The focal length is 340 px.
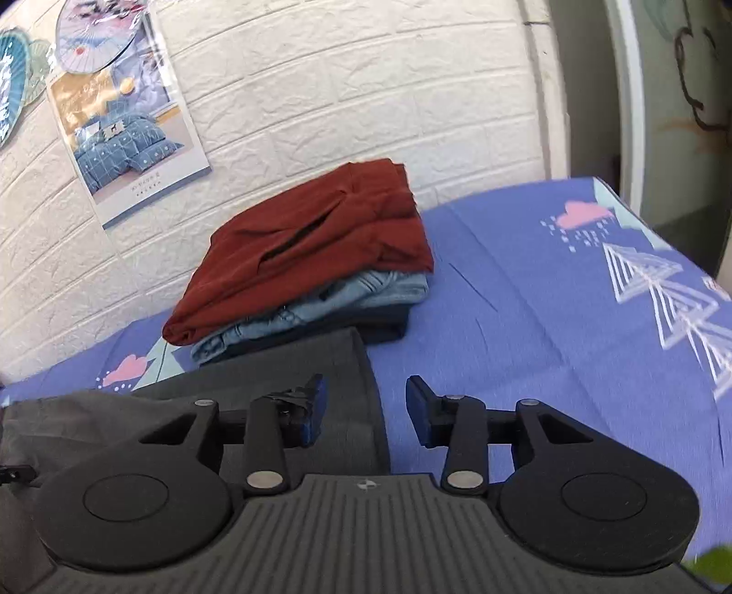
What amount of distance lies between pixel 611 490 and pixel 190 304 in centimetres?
31.9

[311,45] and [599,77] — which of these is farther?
[599,77]

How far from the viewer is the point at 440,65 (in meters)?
0.364

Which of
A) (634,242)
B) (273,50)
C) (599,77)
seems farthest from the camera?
(599,77)

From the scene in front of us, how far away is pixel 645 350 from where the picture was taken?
0.186 m

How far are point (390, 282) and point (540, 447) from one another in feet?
0.704

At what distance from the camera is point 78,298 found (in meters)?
0.449

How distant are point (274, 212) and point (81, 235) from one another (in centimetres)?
36.3

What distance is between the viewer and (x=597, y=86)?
39.0 centimetres

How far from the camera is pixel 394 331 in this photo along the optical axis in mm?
273

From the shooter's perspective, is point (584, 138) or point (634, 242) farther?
point (584, 138)

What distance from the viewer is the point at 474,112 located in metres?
0.407

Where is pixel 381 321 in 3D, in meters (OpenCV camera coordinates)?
(0.012, 0.019, 0.267)

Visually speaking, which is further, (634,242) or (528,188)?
(528,188)

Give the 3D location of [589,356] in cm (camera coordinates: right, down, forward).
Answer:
(16.0, 4.3, 20.4)

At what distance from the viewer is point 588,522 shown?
0.038m

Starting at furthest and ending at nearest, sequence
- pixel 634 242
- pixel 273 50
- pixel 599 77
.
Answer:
pixel 599 77 → pixel 273 50 → pixel 634 242

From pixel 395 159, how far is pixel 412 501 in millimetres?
442

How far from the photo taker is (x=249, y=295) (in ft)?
0.884

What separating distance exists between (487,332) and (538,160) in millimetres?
365

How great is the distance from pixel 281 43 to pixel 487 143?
31.5 cm

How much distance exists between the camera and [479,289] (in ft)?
0.960

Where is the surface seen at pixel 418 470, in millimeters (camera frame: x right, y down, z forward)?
(31, 105, 184)
